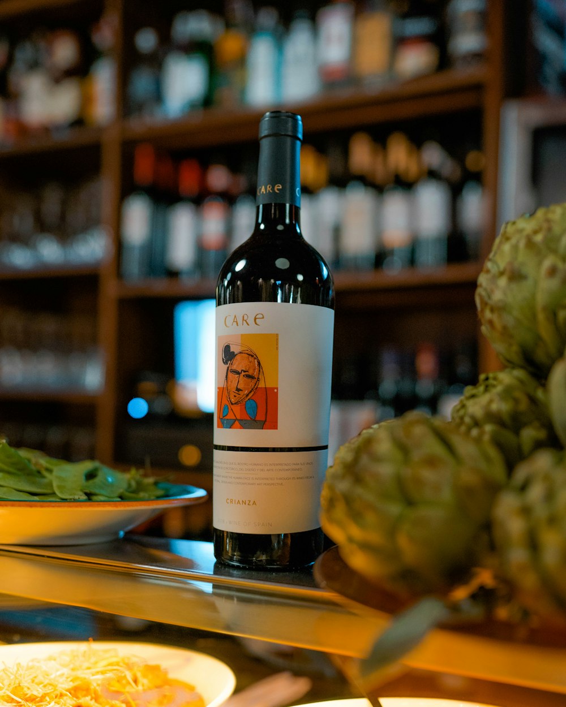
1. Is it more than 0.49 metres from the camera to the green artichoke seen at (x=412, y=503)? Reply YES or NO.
YES
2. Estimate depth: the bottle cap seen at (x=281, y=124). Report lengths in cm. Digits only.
85.0
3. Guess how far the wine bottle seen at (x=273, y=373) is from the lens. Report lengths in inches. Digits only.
32.3
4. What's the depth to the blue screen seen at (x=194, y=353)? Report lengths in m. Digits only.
2.177
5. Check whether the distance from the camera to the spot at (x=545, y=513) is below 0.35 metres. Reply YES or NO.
NO
